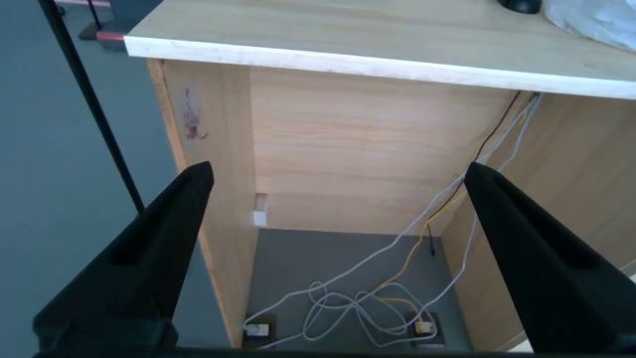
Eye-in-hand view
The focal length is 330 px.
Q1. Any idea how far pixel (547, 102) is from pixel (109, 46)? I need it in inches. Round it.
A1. 92 inches

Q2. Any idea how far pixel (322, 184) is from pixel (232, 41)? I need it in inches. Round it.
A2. 34 inches

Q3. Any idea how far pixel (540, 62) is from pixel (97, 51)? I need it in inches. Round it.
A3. 95 inches

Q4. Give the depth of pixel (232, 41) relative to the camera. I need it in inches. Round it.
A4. 11 inches.

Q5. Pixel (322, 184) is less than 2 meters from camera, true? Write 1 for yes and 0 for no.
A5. 1

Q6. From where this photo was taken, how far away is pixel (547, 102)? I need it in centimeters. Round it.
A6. About 84 centimeters from the camera.

